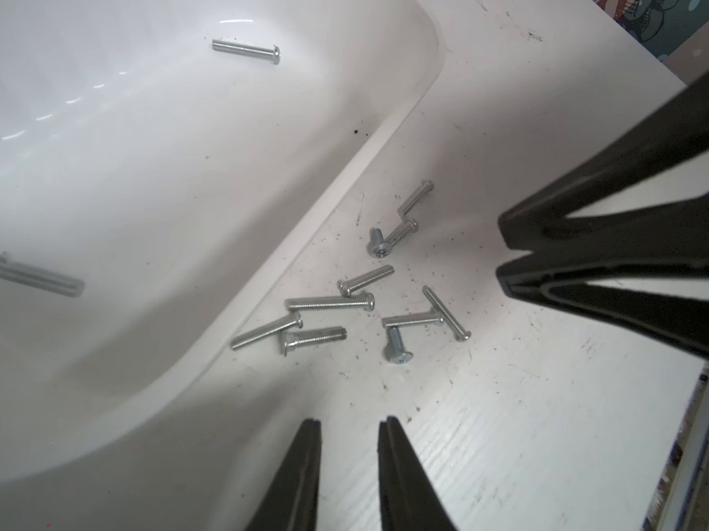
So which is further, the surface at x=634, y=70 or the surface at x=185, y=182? the surface at x=634, y=70
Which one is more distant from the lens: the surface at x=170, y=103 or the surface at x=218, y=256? the surface at x=170, y=103
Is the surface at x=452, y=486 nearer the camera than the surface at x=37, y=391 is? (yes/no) no
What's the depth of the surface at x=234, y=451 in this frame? 4.8 in
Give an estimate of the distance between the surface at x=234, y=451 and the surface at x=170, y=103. 6.9 in
